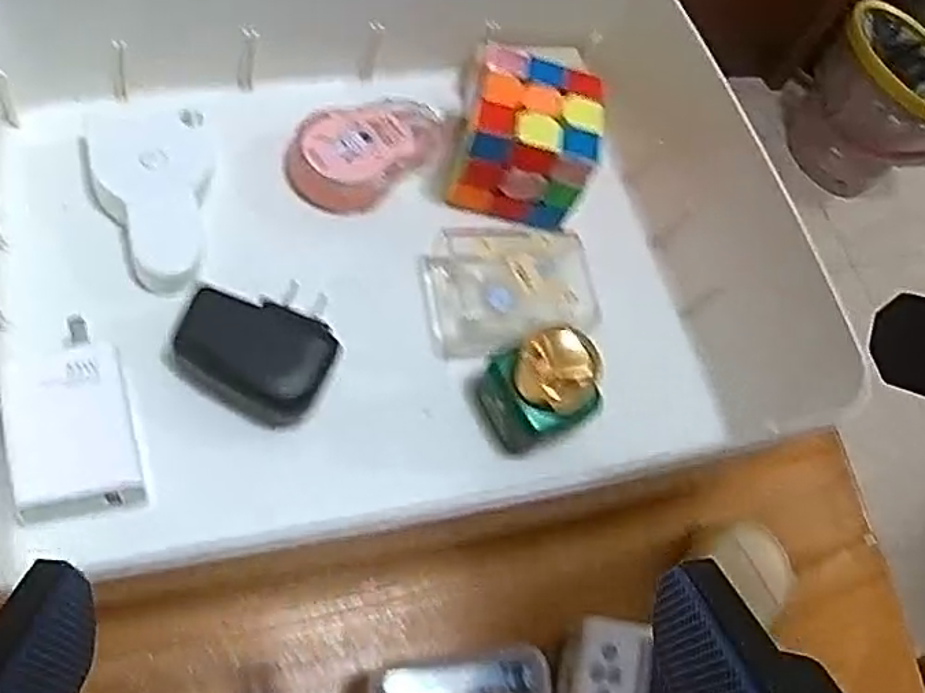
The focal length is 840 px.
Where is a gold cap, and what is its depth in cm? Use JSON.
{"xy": [557, 367], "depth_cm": 28.8}
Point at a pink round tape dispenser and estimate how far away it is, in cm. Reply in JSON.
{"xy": [344, 158], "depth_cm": 34.6}
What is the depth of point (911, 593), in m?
1.027
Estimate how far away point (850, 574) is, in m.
0.320
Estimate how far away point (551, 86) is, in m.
0.337
